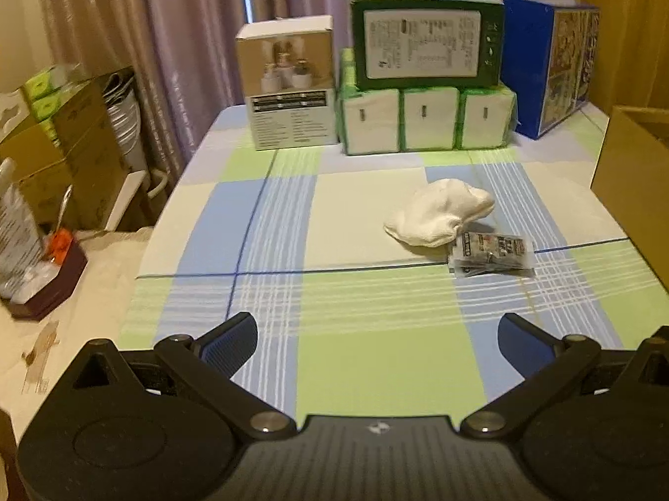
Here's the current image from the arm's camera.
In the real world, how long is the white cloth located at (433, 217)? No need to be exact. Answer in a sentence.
I'd say 93 millimetres.

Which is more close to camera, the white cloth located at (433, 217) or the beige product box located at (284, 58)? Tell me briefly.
Going with the white cloth.

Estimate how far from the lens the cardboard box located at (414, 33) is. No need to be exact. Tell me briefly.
422 millimetres.

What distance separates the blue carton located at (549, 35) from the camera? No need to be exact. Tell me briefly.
Roughly 444 millimetres from the viewpoint.

